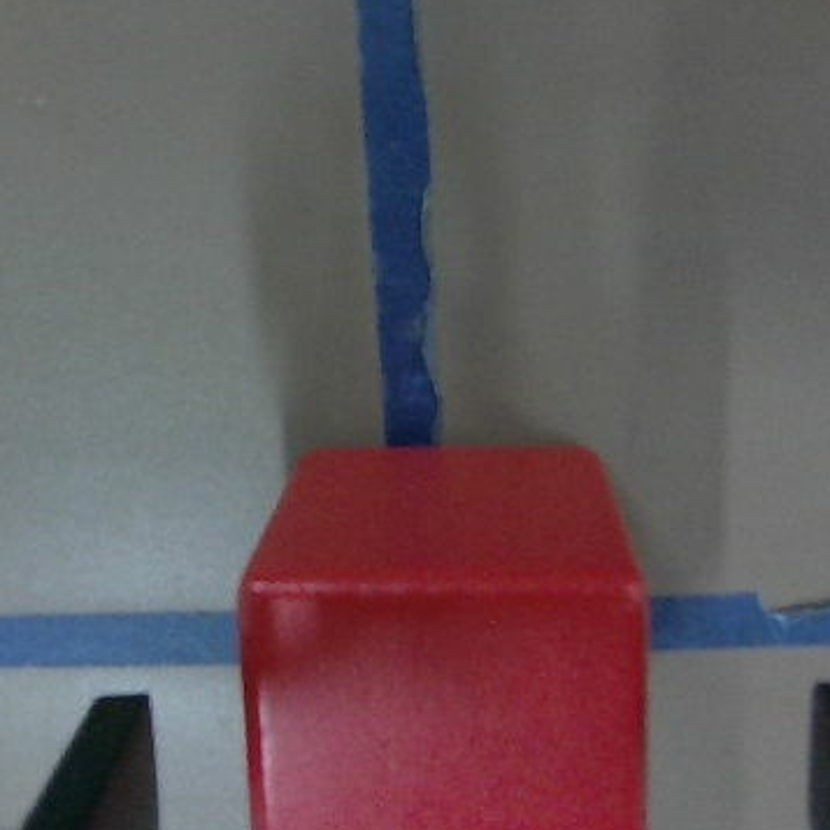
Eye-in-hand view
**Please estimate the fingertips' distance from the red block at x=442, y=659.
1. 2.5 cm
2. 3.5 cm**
2

